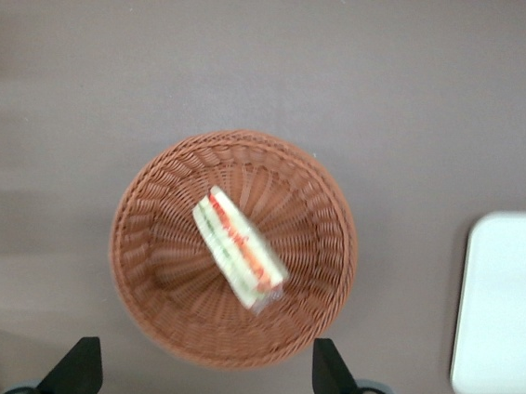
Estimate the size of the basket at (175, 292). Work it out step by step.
True span ≈ 28.9 cm
Opposite edges: (111, 249), (356, 249)
Apparent span = 356 - 111 = 245 px
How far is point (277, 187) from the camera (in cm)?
45.2
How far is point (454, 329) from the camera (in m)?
0.50
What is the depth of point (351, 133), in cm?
45.5
